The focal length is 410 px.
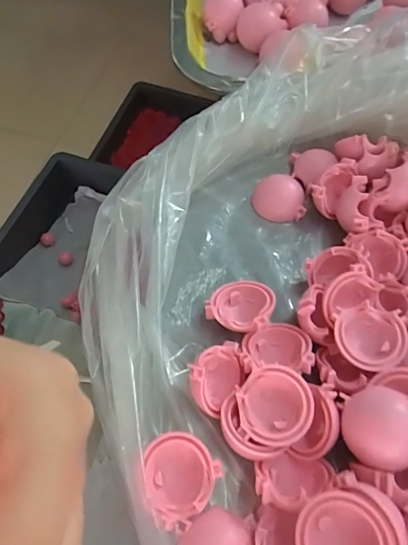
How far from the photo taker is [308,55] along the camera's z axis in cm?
23.6

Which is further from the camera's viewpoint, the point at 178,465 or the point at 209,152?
the point at 209,152

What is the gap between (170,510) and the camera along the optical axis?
0.506 feet

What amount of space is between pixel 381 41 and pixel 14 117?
1999 millimetres

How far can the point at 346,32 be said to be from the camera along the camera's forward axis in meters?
0.237

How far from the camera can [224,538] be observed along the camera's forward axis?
0.152 m

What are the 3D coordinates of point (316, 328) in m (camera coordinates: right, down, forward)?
(0.050, 0.025, 0.184)

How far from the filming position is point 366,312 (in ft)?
0.600

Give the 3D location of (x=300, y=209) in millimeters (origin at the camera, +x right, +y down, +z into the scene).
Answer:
(53, -35, 228)

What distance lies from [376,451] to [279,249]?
0.354 feet

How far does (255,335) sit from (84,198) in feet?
2.748

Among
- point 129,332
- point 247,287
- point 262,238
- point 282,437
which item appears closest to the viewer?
point 282,437

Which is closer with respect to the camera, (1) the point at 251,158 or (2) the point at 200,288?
(2) the point at 200,288

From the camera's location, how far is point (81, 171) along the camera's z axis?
925mm

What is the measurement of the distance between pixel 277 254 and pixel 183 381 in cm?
8.5

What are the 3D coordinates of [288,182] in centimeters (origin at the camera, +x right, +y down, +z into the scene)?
(4.7, -5.0, 23.3)

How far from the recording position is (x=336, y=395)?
6.42 inches

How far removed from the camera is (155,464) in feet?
0.527

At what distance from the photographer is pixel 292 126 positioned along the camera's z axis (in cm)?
23.8

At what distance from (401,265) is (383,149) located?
0.221 feet

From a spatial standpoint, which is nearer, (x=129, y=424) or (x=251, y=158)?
(x=129, y=424)

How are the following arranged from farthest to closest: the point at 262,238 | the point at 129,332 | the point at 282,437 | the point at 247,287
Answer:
the point at 262,238
the point at 247,287
the point at 129,332
the point at 282,437

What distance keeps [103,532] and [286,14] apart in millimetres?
319
